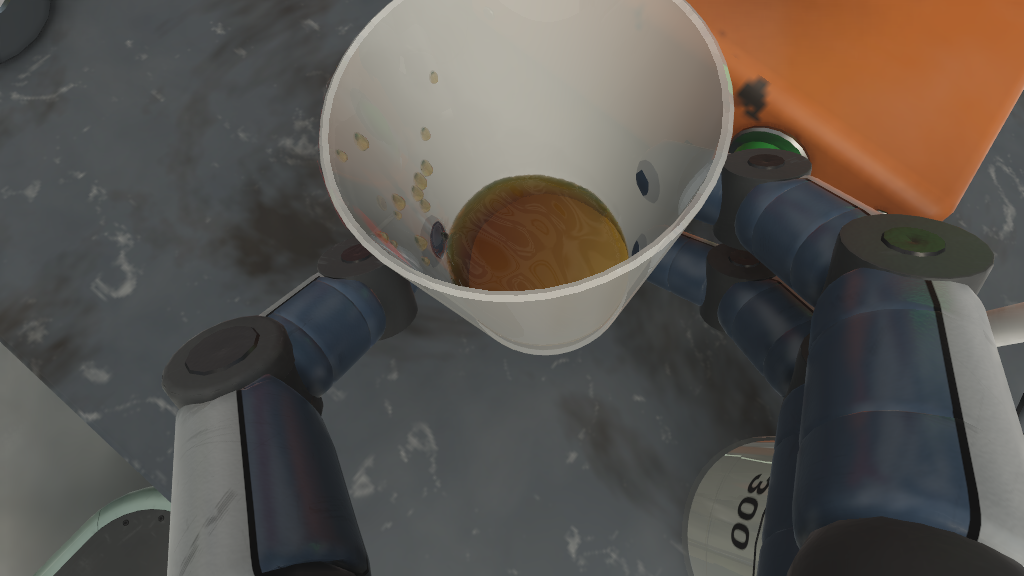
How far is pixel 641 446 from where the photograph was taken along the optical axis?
0.20 meters

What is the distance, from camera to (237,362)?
0.08 m

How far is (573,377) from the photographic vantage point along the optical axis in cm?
20.8

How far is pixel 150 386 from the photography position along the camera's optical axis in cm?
19.2

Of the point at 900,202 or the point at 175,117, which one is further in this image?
the point at 175,117

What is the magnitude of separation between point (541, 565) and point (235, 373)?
0.16m

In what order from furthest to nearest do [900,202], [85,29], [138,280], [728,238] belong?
[85,29]
[138,280]
[900,202]
[728,238]

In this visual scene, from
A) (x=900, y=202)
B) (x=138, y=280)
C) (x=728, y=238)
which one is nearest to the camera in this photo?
(x=728, y=238)

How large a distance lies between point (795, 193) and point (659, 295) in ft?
0.46

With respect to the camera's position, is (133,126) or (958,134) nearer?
(958,134)

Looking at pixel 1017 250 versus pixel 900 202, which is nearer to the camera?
pixel 900 202

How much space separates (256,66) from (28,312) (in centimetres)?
14.3

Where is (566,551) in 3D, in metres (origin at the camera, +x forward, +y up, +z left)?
(0.190, -0.105, -0.022)

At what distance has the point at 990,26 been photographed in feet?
0.61

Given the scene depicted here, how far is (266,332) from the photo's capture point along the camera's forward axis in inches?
3.36

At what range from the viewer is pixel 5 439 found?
0.95 m

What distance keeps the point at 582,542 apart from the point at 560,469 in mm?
29

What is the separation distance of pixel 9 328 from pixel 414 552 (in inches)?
7.32

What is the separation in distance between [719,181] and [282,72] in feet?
0.72

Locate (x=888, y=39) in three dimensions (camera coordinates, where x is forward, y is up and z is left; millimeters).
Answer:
(180, 94, -142)

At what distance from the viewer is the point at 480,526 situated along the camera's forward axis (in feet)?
0.62

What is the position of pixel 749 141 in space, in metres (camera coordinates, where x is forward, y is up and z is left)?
(0.188, 0.058, -0.094)

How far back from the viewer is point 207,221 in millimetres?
210
